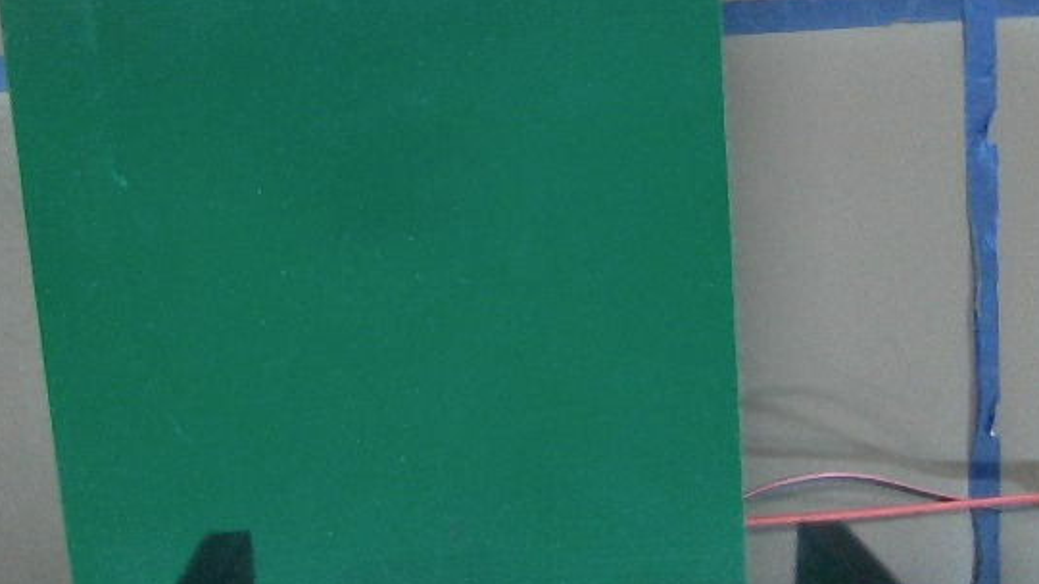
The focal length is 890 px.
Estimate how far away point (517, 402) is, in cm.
19.3
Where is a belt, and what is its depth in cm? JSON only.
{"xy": [371, 148], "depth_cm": 18.7}
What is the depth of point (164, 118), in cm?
18.4
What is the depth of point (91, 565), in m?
0.194
